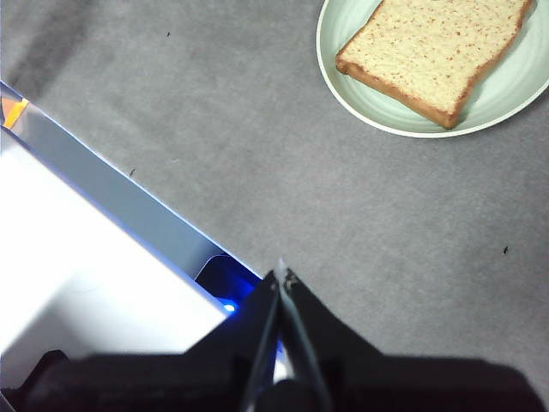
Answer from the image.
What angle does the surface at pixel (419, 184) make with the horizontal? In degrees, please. 0°.
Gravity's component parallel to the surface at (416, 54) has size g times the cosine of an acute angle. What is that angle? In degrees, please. 89°.
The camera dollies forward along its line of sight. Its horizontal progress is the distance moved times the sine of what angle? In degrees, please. 20°.
